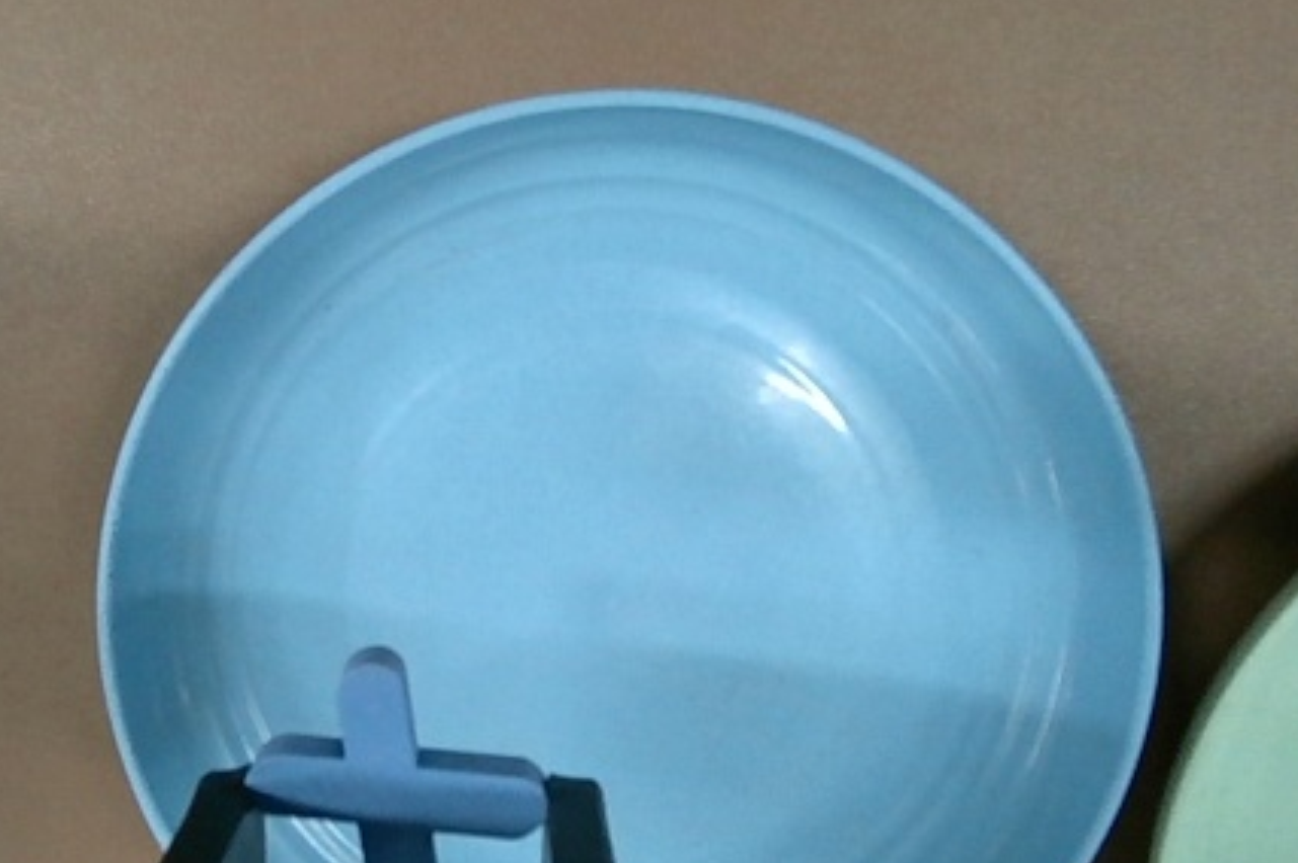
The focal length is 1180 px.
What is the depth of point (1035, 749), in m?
0.226
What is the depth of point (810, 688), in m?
0.240
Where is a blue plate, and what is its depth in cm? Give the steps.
Location: (636, 408)
Endpoints: (143, 396), (1155, 634)
Apparent span = sqrt((1155 - 143)^2 + (634 - 396)^2) = 1040 px
Real span ≈ 18.9 cm
Distance = focal length * real span / apparent span = 1180 * 18.9 / 1040 = 21.4 cm
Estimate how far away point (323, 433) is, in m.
0.237
